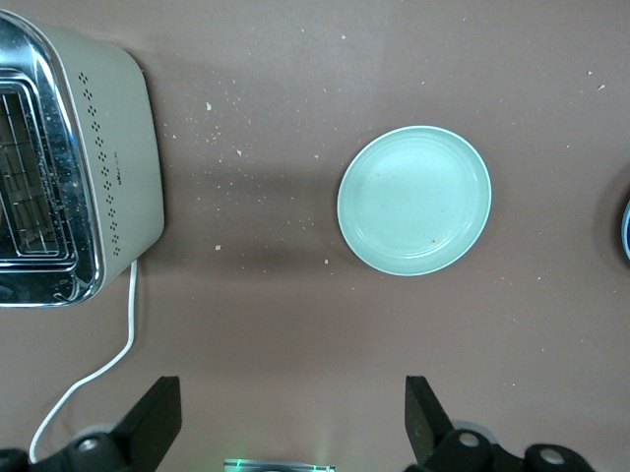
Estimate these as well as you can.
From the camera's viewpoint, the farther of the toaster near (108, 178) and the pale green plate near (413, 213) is the pale green plate.
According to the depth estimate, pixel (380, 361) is 60.1 centimeters from the camera.
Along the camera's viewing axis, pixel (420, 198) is 50.8 centimeters out.
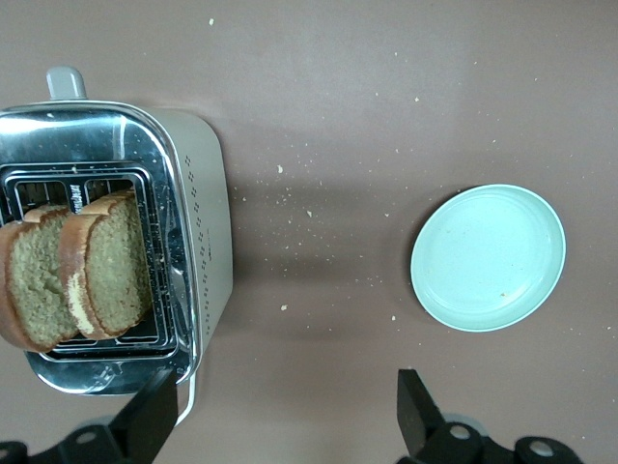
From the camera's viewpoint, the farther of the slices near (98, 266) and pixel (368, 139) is pixel (368, 139).
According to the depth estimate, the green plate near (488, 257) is 49.2 centimeters from the camera.
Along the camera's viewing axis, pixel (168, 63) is 42.2 centimeters out.
